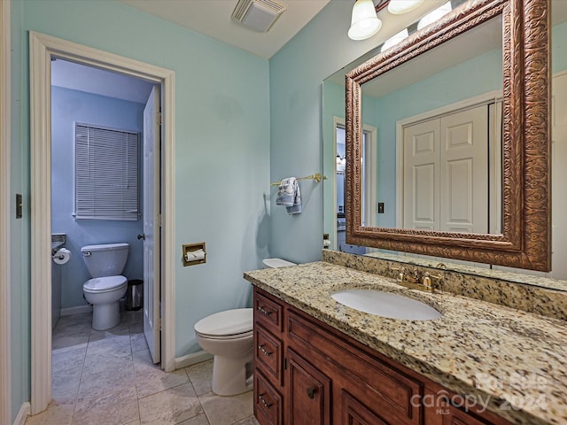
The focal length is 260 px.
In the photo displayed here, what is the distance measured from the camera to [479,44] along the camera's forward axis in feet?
3.26

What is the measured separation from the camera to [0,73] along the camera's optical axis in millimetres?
1145

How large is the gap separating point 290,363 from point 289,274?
406 mm

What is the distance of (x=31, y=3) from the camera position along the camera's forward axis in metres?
1.47

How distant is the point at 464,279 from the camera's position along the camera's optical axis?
100 centimetres

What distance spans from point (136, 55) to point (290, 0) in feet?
3.62

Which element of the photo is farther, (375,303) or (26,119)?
(26,119)

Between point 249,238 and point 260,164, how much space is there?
0.67 meters

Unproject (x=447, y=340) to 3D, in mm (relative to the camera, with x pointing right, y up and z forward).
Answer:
(423, -329, 658)

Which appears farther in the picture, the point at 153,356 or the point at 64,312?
the point at 64,312

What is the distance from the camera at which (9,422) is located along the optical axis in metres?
1.20

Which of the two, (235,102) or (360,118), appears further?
(235,102)

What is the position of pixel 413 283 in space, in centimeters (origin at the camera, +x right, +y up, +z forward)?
(57, -31, 112)

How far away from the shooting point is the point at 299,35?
1.94 m

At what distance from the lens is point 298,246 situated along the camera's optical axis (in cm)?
198

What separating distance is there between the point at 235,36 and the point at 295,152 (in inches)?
40.8

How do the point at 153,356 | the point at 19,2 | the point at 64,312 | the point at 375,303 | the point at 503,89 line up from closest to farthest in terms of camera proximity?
the point at 503,89 → the point at 375,303 → the point at 19,2 → the point at 153,356 → the point at 64,312

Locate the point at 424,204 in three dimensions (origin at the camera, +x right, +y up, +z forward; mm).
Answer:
(658, 39, 1191)

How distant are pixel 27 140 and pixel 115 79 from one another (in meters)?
1.53

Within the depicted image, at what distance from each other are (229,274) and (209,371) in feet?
2.32

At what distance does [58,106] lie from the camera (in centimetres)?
282

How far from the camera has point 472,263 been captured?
1022mm

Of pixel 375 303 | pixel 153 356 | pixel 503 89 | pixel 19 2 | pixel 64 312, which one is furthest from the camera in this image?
pixel 64 312
